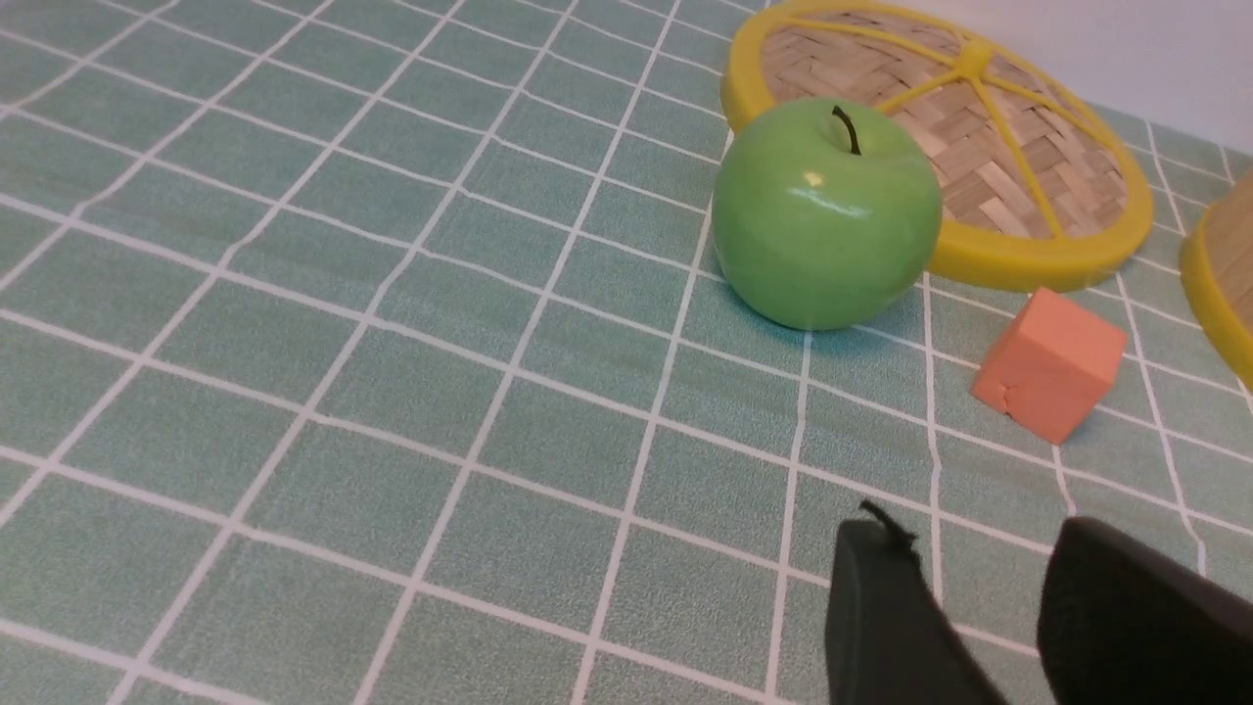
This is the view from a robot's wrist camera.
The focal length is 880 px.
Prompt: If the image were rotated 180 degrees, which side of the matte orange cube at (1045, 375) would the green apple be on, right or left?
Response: Right.

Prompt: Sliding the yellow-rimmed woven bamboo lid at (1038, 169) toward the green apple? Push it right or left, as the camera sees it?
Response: Left.

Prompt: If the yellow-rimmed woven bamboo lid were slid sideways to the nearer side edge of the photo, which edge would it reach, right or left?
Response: Right.

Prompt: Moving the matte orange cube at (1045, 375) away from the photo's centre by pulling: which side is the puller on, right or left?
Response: Right.

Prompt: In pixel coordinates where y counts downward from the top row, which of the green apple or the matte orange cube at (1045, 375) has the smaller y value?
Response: The green apple.

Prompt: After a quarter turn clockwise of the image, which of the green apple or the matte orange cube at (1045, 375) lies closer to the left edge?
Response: The matte orange cube.

